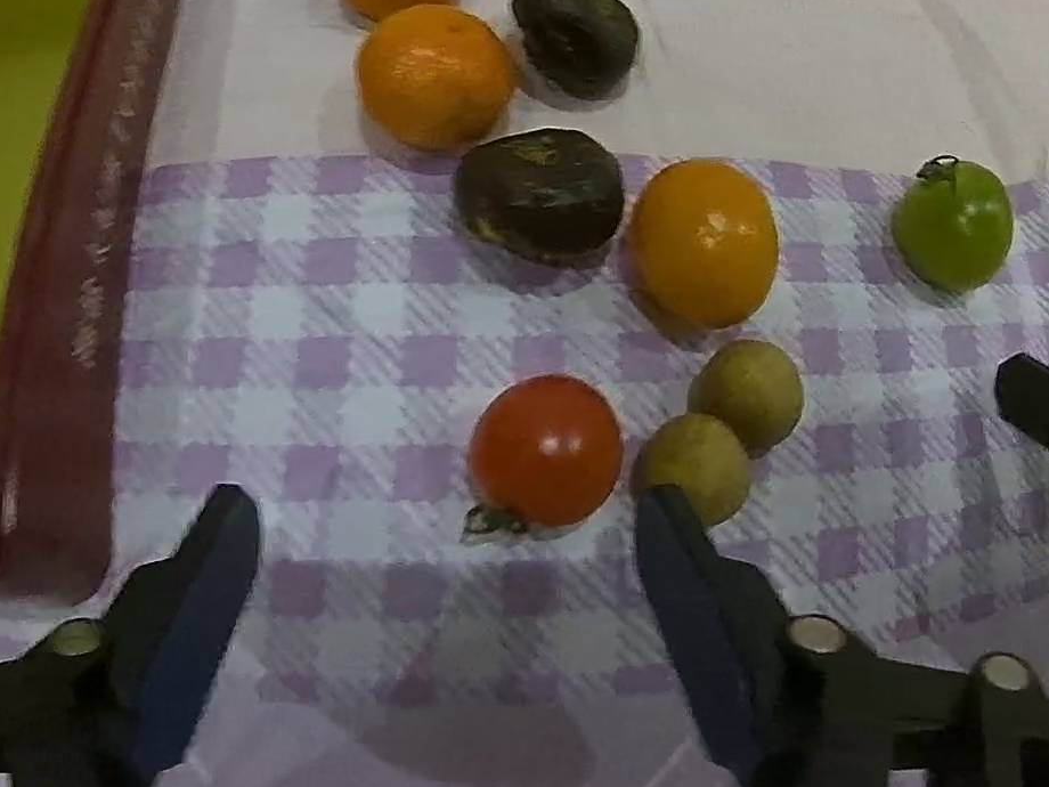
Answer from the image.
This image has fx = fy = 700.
**Question:** Would the red tomato at pixel x=546, y=447 be too wide for fingers opened to 7 centimetres?
**Answer:** Nope

**Question:** Which side of the image would the green fruit at pixel x=952, y=221 move toward on its way to the orange at pixel x=432, y=72, the left or the right?
**Answer:** Left

**Question:** If the robot picked up the red tomato at pixel x=546, y=447, would it need to carry it left or right to reach the green fruit at pixel x=952, y=221?
**Answer:** Right

